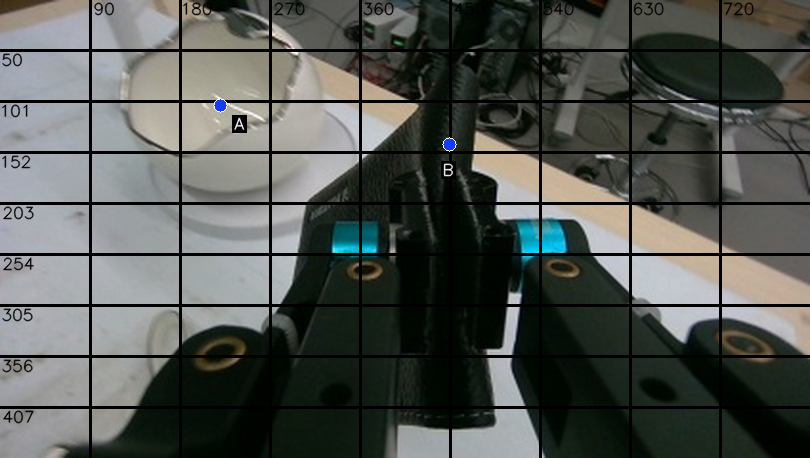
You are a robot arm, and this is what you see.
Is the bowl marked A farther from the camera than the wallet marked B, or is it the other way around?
the bowl
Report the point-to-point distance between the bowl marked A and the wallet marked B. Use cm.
24 cm
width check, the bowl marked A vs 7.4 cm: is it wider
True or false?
true
